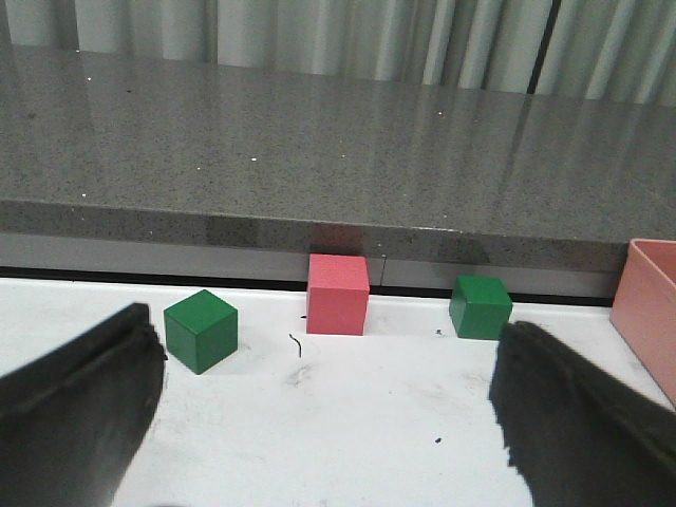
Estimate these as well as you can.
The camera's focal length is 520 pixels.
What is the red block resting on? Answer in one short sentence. The red block is resting on the white surface.
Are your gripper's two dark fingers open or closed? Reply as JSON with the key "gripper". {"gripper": "open"}
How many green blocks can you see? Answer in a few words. Two green blocks.
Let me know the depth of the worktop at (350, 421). 44.5 cm.
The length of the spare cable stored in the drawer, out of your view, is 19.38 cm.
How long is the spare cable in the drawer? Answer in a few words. 19.38 cm
